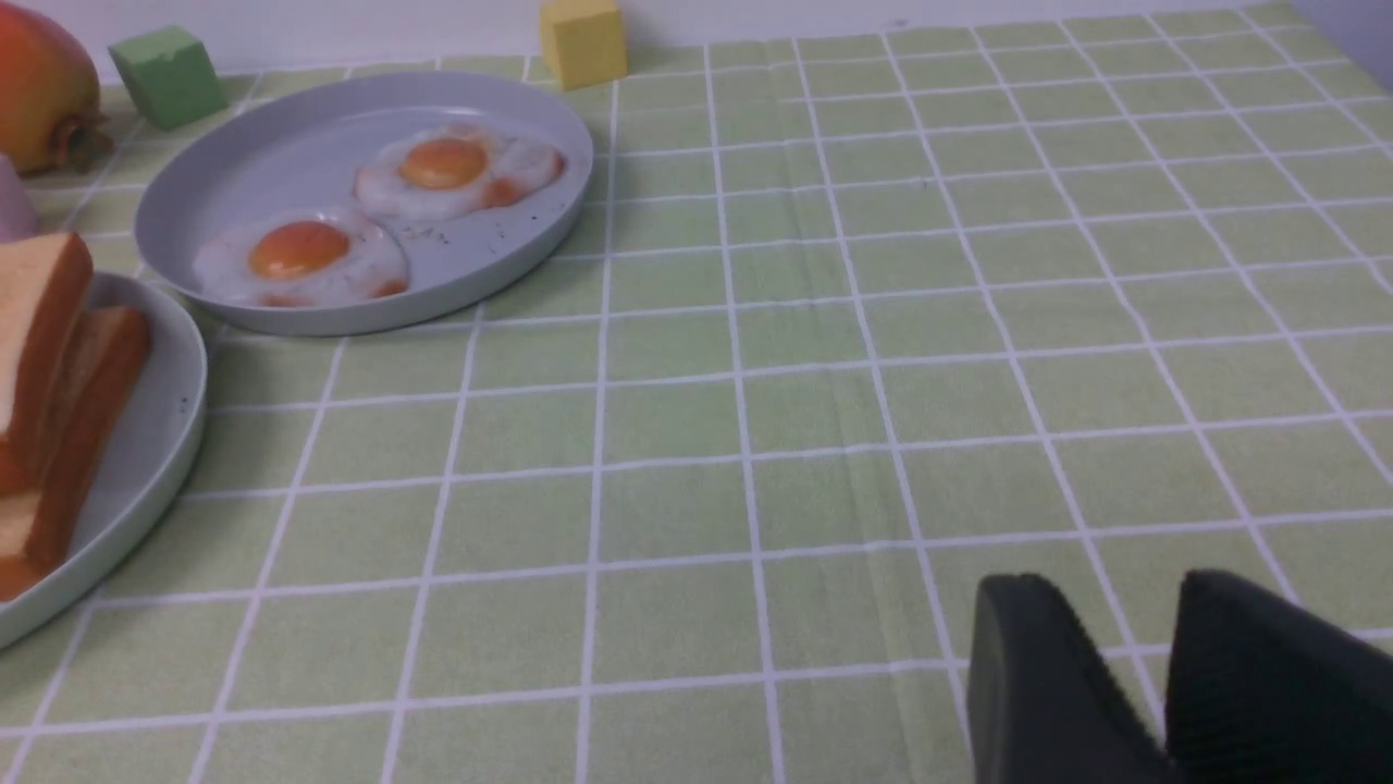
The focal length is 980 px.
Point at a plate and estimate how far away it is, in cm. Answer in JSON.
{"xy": [273, 164], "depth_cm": 45.7}
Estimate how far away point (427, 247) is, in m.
0.403
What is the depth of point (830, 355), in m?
0.350
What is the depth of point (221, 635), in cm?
27.6
